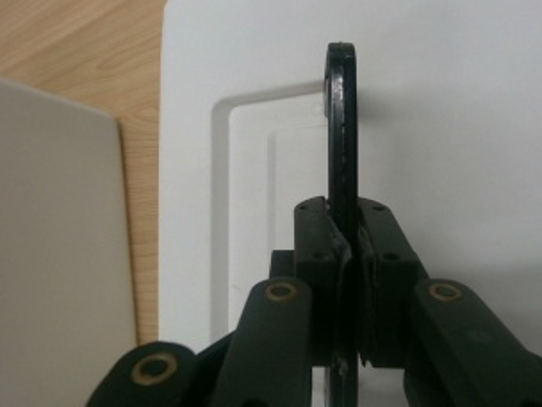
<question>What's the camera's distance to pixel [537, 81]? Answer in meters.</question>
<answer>Pixel [537, 81] sits about 0.152 m away.</answer>
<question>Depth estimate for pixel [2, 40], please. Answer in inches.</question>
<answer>I'd say 18.0 in.</answer>
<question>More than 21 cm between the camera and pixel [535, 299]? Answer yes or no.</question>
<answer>no</answer>
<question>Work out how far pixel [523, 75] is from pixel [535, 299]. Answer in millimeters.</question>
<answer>The distance is about 93 mm.</answer>
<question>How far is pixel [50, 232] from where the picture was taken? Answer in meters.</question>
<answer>It's roughly 0.260 m from the lens.</answer>
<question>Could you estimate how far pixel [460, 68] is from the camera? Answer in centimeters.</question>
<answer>The camera is 16.7 cm from pixel [460, 68].</answer>
